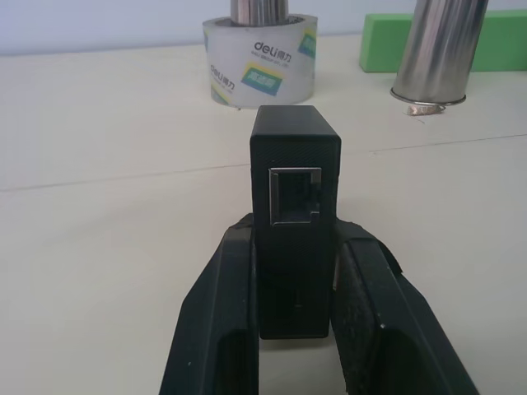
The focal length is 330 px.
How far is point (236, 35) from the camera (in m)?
0.239
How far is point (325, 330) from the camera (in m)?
0.089
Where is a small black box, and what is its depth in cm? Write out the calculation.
Position in the image: (295, 146)
Endpoints: (254, 222), (334, 222)
Size in the image = 334 - 254 = 80 px
Real size ≈ 2.0 cm
Distance = focal length * real size / size in the image = 330 * 2.0 / 80 = 8.2 cm
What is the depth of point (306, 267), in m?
0.083
